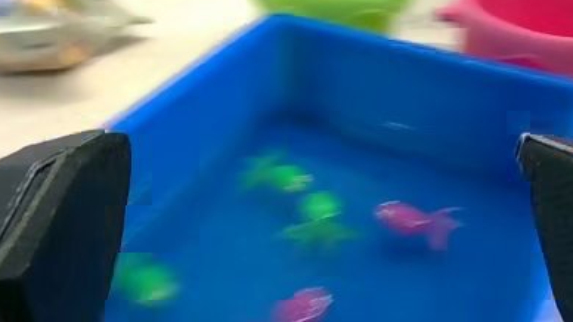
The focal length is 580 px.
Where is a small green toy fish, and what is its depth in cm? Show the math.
Position in the image: (148, 281)
Opposite edges: (128, 294), (159, 264)
Apparent size = sqrt((159 - 128)^2 + (294 - 264)^2) = 43 px
Physical size ≈ 1.9 cm
Depth = focal length * physical size / apparent size = 580 * 1.9 / 43 = 25.6 cm
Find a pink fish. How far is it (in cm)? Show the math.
Position in the image: (403, 219)
Opposite edges: (380, 221), (452, 230)
Apparent size = sqrt((452 - 380)^2 + (230 - 221)^2) = 73 px
Physical size ≈ 3.6 cm
Depth = focal length * physical size / apparent size = 580 * 3.6 / 73 = 28.6 cm
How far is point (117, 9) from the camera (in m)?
0.473
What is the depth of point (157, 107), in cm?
26.0
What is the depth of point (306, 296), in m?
0.251
